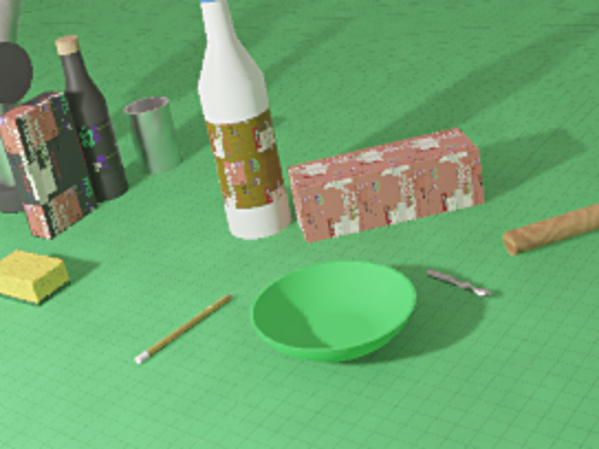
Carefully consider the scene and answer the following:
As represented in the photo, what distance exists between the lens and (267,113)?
1.099 m

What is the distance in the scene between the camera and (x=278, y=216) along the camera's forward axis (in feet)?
3.755

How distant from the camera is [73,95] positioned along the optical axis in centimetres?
125.2

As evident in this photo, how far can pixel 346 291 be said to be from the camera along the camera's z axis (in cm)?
98.2

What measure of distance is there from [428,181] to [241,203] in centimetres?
21.3

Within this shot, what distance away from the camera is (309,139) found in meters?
1.390

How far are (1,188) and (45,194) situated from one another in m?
0.157

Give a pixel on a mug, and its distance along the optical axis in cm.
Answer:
(153, 135), 134.6 cm

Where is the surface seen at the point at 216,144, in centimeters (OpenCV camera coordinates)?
(-9.5, -9.3, 110.2)

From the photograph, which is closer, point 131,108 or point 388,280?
point 388,280

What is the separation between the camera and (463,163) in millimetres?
1105

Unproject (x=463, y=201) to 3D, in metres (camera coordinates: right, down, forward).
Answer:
(0.183, -0.027, 1.126)

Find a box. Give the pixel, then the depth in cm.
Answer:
[386, 185], 110.0 cm

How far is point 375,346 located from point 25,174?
0.557 meters

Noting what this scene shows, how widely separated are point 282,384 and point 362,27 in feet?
3.580

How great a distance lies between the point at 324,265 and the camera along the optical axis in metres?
0.989

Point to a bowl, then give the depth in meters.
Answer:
(333, 309), 0.976 meters

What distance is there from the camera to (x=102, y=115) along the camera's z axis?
50.10 inches
